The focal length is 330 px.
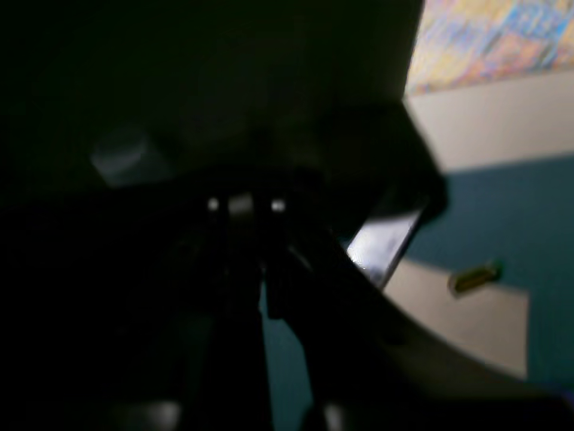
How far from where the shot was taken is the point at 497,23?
0.593m

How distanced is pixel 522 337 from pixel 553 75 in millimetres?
402

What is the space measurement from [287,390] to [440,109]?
42.3 centimetres

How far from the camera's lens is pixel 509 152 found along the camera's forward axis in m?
0.430

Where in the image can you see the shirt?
[23,299]

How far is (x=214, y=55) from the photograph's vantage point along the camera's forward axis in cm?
38.3

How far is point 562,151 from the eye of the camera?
42.2 centimetres

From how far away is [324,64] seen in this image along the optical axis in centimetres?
43.1

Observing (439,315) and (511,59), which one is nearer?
(439,315)

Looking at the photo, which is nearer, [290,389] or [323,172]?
[290,389]

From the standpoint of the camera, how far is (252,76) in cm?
41.6

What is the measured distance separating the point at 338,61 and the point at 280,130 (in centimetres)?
11.9

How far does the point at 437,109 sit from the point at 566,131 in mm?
149

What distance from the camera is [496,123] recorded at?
46.0cm

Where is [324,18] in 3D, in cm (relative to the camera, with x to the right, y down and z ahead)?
(4.3, -23.0, 38.7)

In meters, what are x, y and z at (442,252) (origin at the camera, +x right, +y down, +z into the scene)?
(0.163, 0.040, 0.363)

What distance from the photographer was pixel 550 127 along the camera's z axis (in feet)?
1.460

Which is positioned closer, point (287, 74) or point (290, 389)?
point (290, 389)
